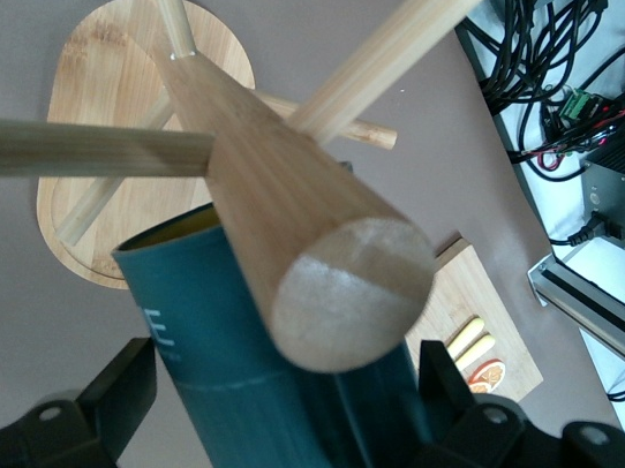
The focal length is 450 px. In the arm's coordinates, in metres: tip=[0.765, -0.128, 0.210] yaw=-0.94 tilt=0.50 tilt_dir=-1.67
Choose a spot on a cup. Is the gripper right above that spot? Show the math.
Cup: at (266, 377)
Where the gripper would land: (197, 180)
Gap right in the image ≈ -0.018 m (as if seen from straight overhead; perspective puts the point's pixel right of the landing spot)
Gap up in the image ≈ 0.044 m (as if seen from straight overhead; perspective puts the point's pixel below the landing spot)
Image right, in the arm's axes = (cos(yaw), sin(yaw)) = (cos(-0.94), sin(-0.94)) = (0.590, -0.808)
Image up, in the arm's axes = (-sin(yaw), cos(yaw)) = (0.808, 0.590)
Move = gap right × image right + gap up × image up = -0.018 × (0.590, -0.808) + 0.044 × (0.808, 0.590) = (0.025, 0.041) m
New position = tip + move = (0.765, -0.128) + (0.025, 0.041) = (0.790, -0.087) m
Length of the move = √(0.025² + 0.041²) = 0.048 m
Lined up (within 0.02 m)? 0.048 ≥ 0.02, so no
